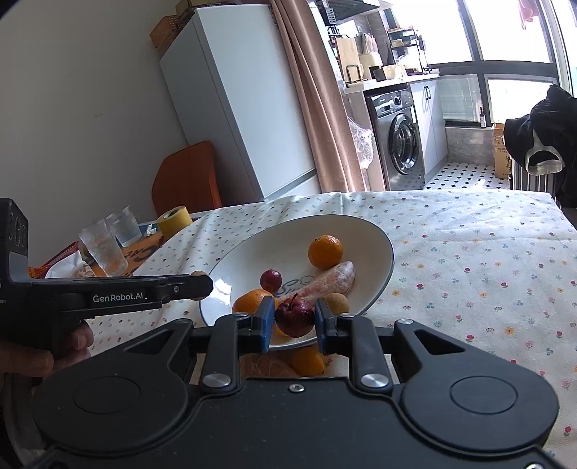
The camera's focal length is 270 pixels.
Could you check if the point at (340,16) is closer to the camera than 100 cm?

No.

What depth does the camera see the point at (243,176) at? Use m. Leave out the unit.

1.086

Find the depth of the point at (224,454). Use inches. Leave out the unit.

1.4

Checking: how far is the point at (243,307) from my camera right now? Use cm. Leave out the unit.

23.6

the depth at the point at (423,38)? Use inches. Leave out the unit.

73.2

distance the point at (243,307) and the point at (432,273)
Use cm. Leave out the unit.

19.2

